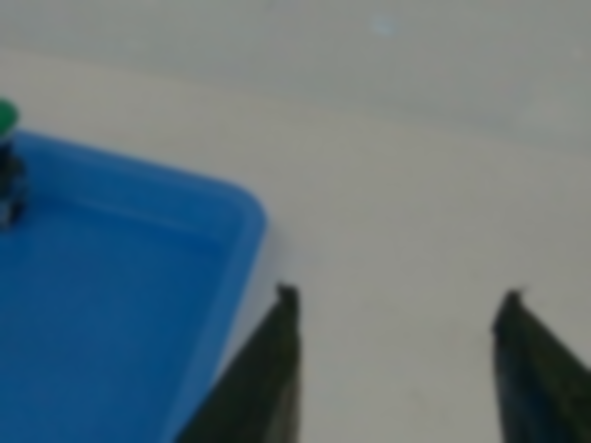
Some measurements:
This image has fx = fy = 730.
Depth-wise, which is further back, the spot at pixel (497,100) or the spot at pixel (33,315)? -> The spot at pixel (497,100).
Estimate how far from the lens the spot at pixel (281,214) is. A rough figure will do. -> 0.51 meters.
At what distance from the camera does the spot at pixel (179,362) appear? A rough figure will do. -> 0.40 meters.
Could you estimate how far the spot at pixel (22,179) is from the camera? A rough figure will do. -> 0.45 meters.
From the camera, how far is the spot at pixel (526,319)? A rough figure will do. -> 0.09 meters.
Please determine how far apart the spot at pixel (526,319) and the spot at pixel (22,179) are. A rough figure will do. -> 0.41 meters.
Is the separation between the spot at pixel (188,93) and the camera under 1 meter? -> Yes.
